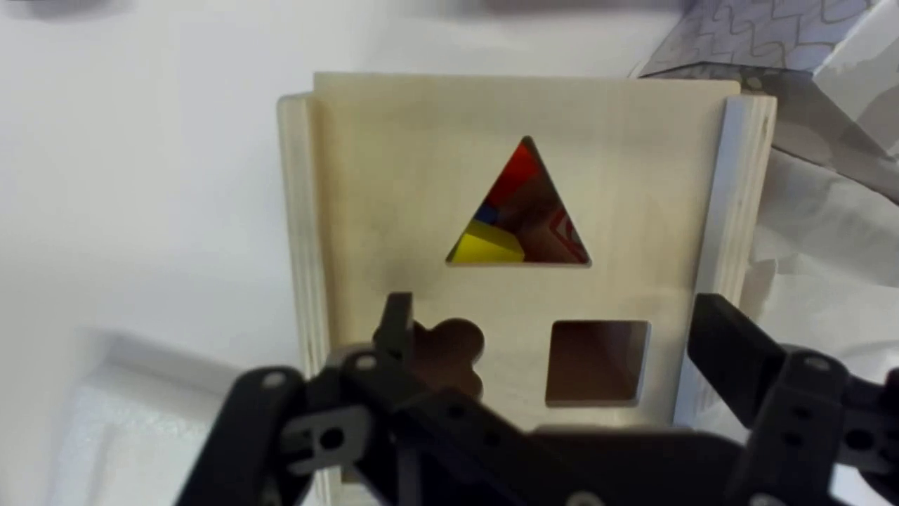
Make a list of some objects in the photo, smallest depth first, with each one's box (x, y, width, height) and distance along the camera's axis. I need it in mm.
wooden shape sorter box: [279, 73, 496, 357]; 159 mm
patterned cardboard box: [641, 0, 258, 200]; 159 mm

